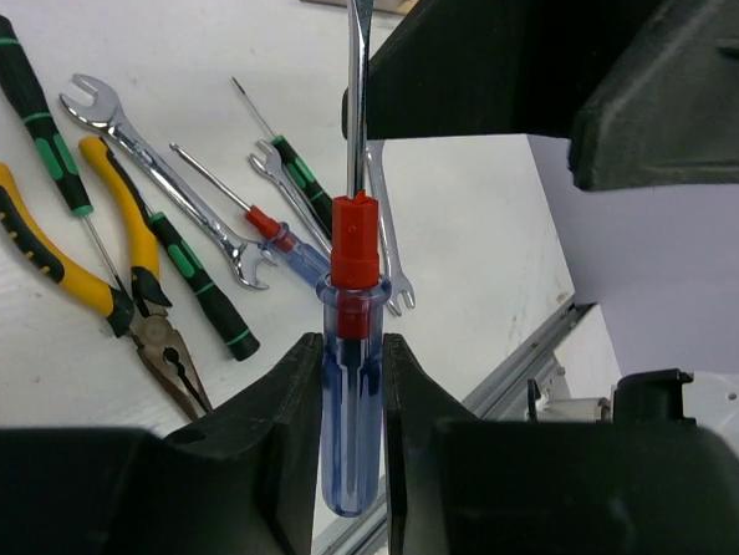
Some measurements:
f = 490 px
What depth would a depth sensor at the camera report for the point at (x=555, y=164)? A rough figure will do.

74 centimetres

What depth would a depth sensor at the camera report for the point at (x=284, y=487)? A rough figure will do.

7 centimetres

What depth would a depth sensor at the camera report for the point at (x=152, y=82)? A rough figure will do.

29 centimetres

What depth would a depth sensor at the camera report for the point at (x=75, y=248)? A rough figure will do.

24 centimetres

What depth would a depth sensor at the camera report for the point at (x=658, y=258)? A rough figure will do.

69 centimetres

What depth would a depth sensor at the camera report for the point at (x=23, y=329)? A rough figure will do.

22 centimetres

what depth is the point at (x=1, y=368) at
A rough figure will do.

21 centimetres

In the actual world, the point at (x=152, y=82) is how far from the point at (x=1, y=368)? A rough figure will do.

18 centimetres

